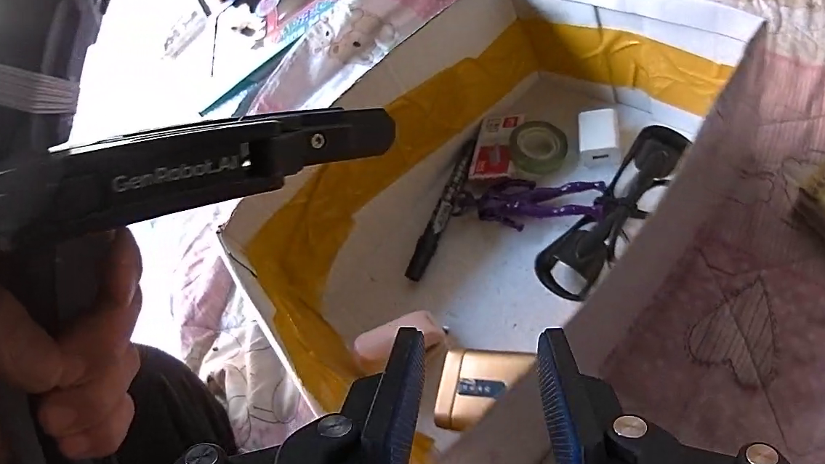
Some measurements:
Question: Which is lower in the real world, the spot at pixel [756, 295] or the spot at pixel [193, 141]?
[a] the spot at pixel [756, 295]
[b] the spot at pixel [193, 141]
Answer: a

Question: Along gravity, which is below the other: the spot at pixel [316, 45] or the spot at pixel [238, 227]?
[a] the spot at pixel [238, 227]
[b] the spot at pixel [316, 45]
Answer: b

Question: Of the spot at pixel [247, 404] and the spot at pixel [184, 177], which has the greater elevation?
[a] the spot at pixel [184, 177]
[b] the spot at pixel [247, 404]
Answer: a

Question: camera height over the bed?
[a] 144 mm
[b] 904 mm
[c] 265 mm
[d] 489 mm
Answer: c

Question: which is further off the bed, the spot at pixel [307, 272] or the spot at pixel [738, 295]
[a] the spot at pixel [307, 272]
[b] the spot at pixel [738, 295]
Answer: a

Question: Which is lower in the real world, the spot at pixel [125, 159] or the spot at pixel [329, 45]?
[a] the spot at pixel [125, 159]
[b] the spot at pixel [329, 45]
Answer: b

